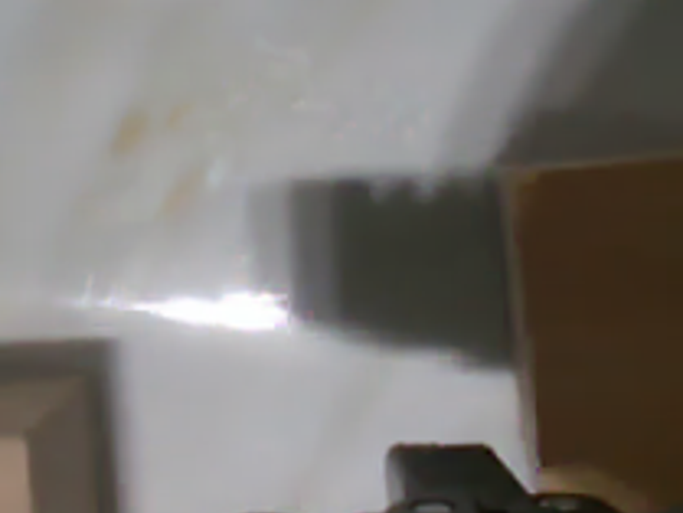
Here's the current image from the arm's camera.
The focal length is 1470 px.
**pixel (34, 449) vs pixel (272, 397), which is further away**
Comparing pixel (272, 397) and pixel (34, 449), the more distant object is pixel (272, 397).

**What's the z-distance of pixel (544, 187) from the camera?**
Pixel (544, 187) has a depth from the camera of 248 mm.

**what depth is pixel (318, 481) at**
Relative to the camera, pixel (318, 481) sits at a depth of 315 mm.

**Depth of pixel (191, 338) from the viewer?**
The distance from the camera to pixel (191, 338) is 313 mm.

